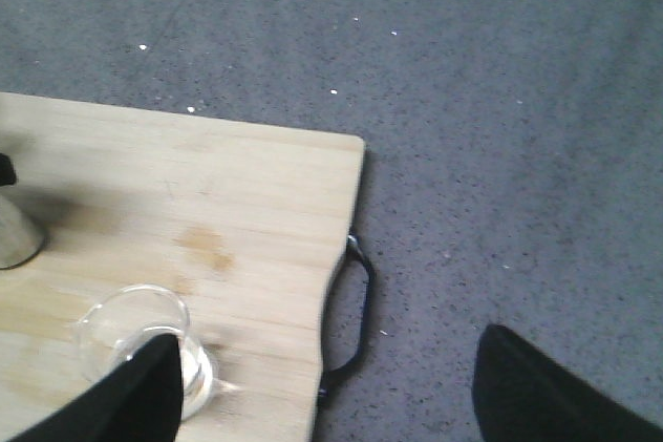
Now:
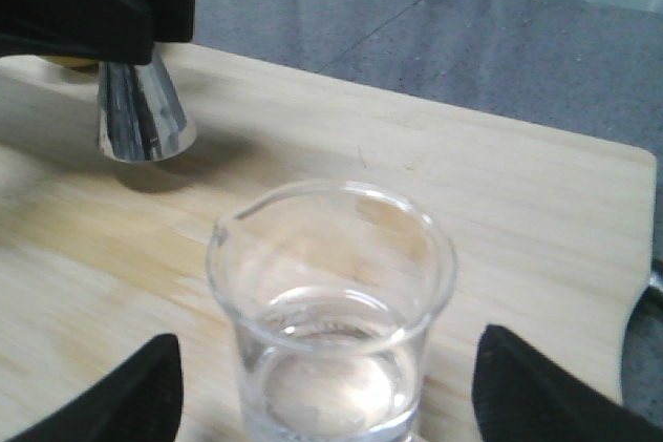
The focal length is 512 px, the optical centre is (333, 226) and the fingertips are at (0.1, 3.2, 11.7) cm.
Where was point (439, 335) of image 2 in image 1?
[227, 318]
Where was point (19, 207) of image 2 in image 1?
out of view
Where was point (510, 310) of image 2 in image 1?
[267, 290]
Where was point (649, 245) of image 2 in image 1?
[349, 220]
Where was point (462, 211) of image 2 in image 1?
[240, 223]
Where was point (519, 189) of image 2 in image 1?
[276, 194]
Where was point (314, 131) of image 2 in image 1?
[130, 173]
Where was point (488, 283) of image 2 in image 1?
[256, 275]
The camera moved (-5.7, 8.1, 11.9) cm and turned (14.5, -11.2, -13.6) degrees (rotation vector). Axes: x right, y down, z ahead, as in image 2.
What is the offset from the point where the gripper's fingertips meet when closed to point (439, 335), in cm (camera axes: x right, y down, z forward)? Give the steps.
Match in image 1: (227, 318)
Lens distortion: small
Corrected for the turn = (227, 318) rotated by (-14.5, 11.2, 13.6) degrees = (289, 438)
Disparity in x = 289 - 439 = -150 px
Pixels from centre = 289 - 333 = -44 px
Depth = (focal length * move right - pixels from centre * move ahead) / disparity = (512 * (-5.7) - (-44) * 11.9) / (-150) = (-2918.4 - (-523.6)) / (-150) = -2394.8 / (-150) = 16.0 cm
Right of the camera = (x - centre x) * depth / focal length = (439 - 333) * 16.0 / 512 = 3.3 cm
Down from the camera = (y - centre y) * depth / focal length = (335 - 226) * 16.0 / 512 = 3.4 cm
From the fingertips = (right, down, depth) - fingertips = (3.3, 3.4, 16.0) - (0.1, 3.2, 11.7) = (3.2, 0.2, 4.3) cm
Between the fingers? no
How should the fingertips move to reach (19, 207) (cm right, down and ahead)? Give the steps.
Match in image 1: out of view, so can't triangulate
Depth by eye: about 20.9 cm
Right of the camera = (x - centre x) * depth / focal length = (19 - 333) * 20.9 / 512 = -12.8 cm
Down from the camera = (y - centre y) * depth / focal length = (207 - 226) * 20.9 / 512 = -0.8 cm
From the fingertips = (right, down, depth) - fingertips = (-12.8, -0.8, 20.9) - (0.1, 3.2, 11.7) = (-12.9, -4.0, 9.2) cm
Between the fingers? no
